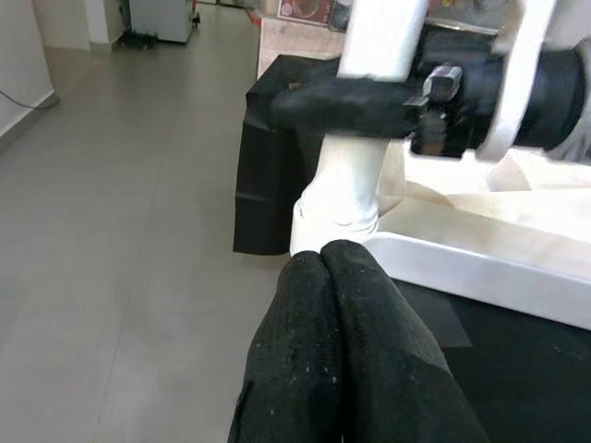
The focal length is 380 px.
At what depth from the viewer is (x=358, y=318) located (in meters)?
0.066

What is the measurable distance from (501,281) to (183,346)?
82.6cm

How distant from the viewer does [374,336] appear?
6.2 cm

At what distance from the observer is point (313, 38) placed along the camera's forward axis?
117.3 centimetres

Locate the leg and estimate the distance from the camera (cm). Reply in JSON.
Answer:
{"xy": [355, 176], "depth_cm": 23.0}

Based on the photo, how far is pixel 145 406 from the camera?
2.628 feet

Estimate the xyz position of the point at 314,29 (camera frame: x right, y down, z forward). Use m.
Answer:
(0.052, -0.600, 1.165)

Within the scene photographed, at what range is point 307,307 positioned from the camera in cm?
6.8

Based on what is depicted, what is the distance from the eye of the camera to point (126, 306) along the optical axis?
95.7 centimetres

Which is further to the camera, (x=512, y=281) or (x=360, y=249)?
(x=512, y=281)

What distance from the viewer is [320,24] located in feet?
3.833

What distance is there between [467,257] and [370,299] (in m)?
0.181

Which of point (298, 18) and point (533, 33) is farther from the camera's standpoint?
point (298, 18)

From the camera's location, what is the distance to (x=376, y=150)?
0.217m

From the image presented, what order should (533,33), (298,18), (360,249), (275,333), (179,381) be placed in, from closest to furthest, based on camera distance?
(275,333)
(360,249)
(533,33)
(179,381)
(298,18)

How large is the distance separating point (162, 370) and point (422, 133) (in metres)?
0.868

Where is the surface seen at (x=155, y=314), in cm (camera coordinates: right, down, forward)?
(-36.2, 23.6, 95.2)

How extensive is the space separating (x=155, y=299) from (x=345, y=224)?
863 millimetres
